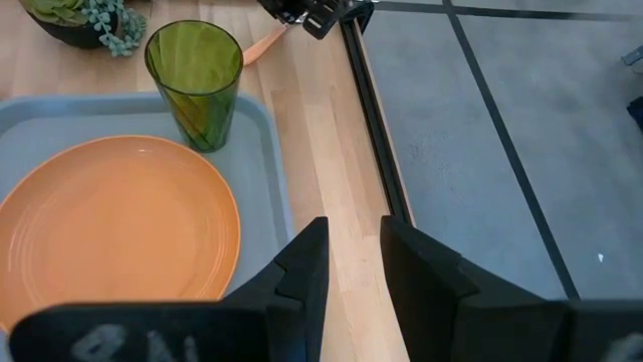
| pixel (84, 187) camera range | 38 cm |
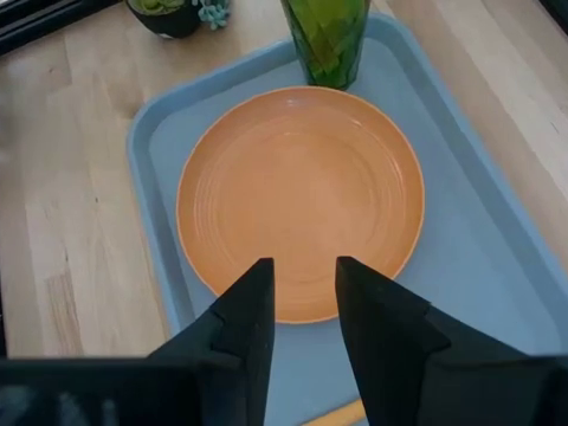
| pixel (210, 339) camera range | 6 cm |
